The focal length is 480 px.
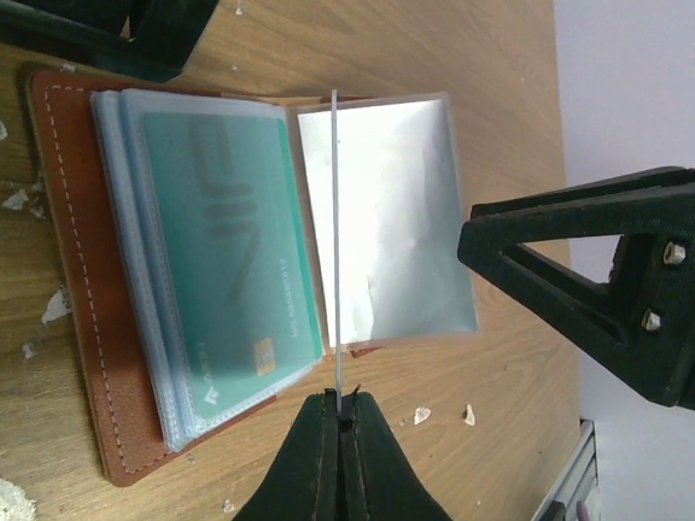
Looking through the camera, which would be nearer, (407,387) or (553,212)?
(553,212)

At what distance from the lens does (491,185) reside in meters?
0.362

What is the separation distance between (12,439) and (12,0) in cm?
9.0

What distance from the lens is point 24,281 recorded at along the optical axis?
0.107m

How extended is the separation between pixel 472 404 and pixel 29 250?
27.4 centimetres

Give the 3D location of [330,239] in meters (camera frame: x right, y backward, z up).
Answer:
(-0.007, -0.176, 0.008)

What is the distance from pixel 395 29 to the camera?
253mm

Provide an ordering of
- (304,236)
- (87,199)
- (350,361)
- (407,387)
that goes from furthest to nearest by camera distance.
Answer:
(407,387) > (350,361) > (304,236) > (87,199)

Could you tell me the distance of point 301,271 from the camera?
0.540 ft

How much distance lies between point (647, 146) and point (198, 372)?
61.9cm

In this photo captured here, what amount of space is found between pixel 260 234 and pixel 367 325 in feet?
0.177

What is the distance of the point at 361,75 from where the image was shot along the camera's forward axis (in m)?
0.224

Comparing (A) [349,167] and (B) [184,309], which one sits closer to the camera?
(B) [184,309]

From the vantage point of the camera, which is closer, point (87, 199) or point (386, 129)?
point (87, 199)

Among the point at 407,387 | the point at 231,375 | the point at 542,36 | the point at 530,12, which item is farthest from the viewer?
the point at 542,36

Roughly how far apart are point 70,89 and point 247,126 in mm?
50

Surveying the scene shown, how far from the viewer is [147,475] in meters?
0.129

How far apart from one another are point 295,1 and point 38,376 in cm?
16.2

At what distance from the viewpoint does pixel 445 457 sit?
0.278 metres

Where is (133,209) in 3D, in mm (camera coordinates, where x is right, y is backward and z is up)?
(-54, -118, 13)

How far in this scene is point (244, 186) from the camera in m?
0.146

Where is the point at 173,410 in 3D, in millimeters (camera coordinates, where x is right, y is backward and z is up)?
(-46, -124, -40)

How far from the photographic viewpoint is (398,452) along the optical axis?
2.71 inches
